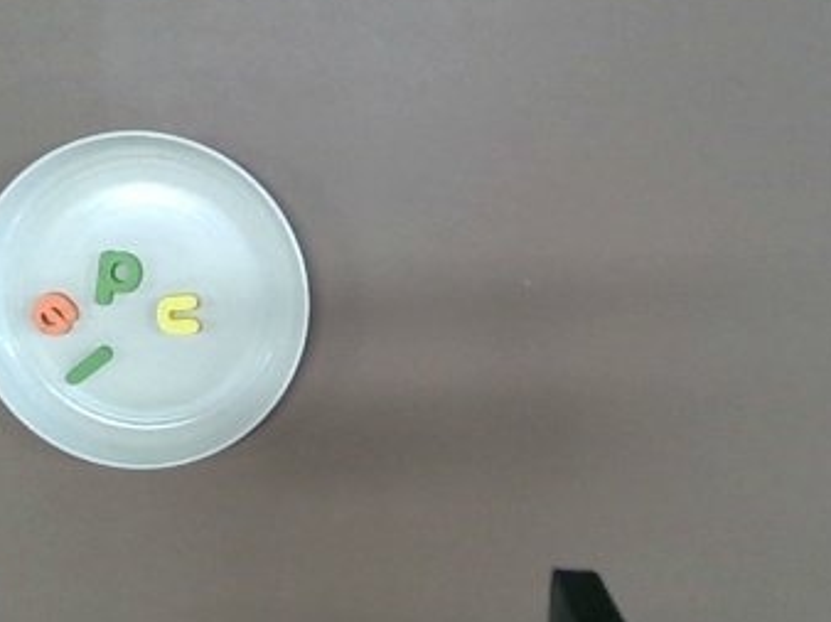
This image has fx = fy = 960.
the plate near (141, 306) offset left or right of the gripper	left by 105 mm
